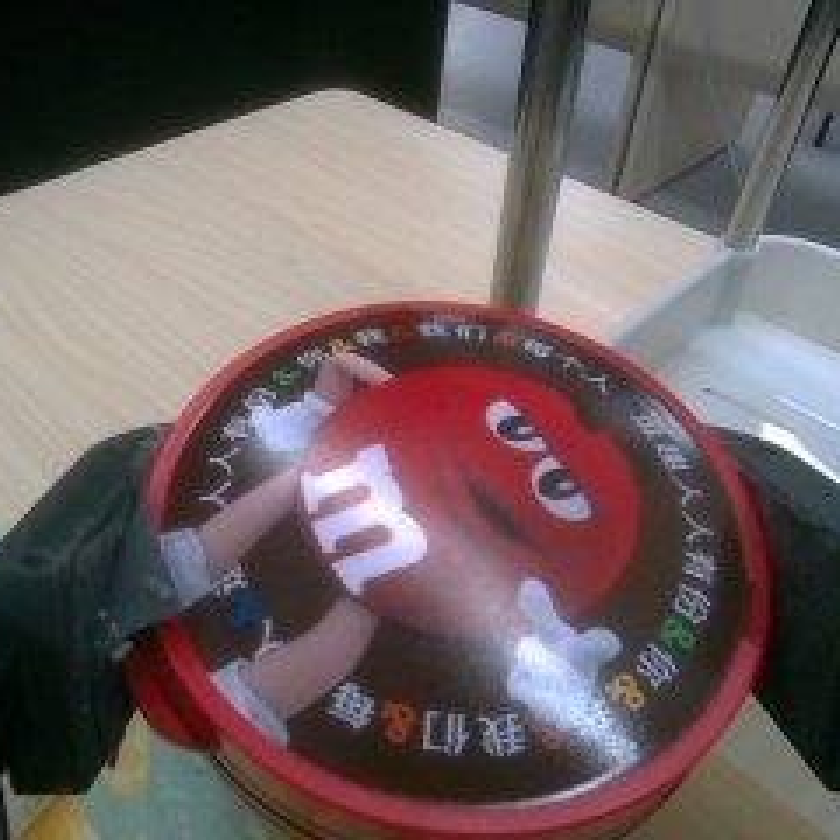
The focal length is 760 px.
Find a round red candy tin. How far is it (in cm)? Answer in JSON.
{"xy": [456, 656], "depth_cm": 7.0}
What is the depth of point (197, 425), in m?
0.087
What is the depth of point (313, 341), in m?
0.094
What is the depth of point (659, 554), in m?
0.079
